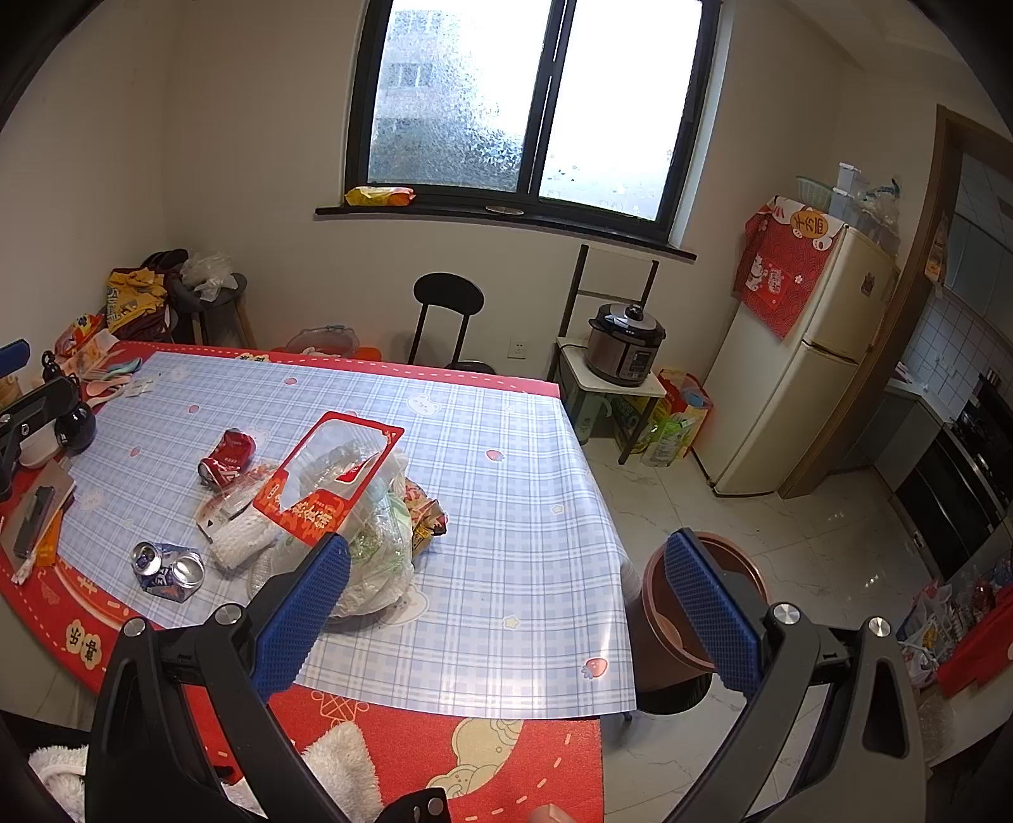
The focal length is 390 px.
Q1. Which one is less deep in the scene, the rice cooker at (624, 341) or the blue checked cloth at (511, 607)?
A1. Between the rice cooker at (624, 341) and the blue checked cloth at (511, 607), the one more in the foreground is the blue checked cloth.

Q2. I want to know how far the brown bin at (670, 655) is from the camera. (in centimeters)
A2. Relative to the camera, the brown bin at (670, 655) sits at a depth of 45.1 cm.

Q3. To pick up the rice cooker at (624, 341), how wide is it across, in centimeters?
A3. The true width of the rice cooker at (624, 341) is 26.0 cm.

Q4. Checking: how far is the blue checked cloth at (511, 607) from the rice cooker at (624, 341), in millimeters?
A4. The direct distance between the blue checked cloth at (511, 607) and the rice cooker at (624, 341) works out to 1100 mm.

